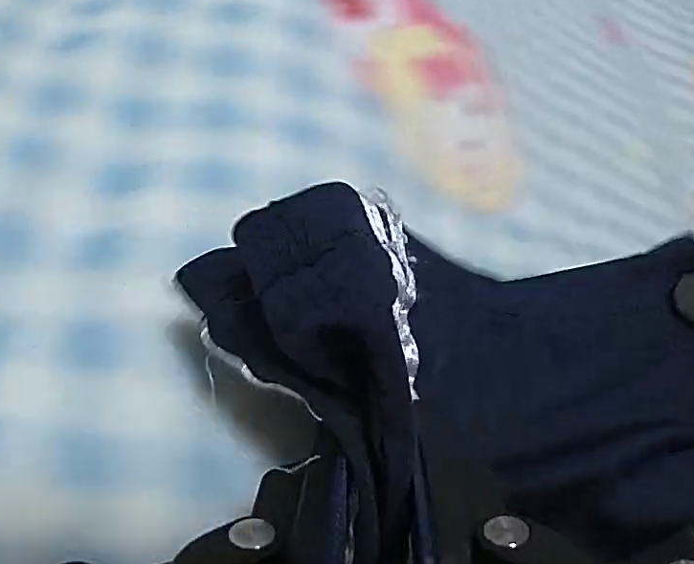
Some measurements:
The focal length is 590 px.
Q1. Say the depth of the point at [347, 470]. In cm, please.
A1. about 10.0 centimeters

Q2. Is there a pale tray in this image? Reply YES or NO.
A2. NO

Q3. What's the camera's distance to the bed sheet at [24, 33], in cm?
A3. about 17.1 centimeters

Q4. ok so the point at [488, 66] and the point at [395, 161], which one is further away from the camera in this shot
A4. the point at [488, 66]

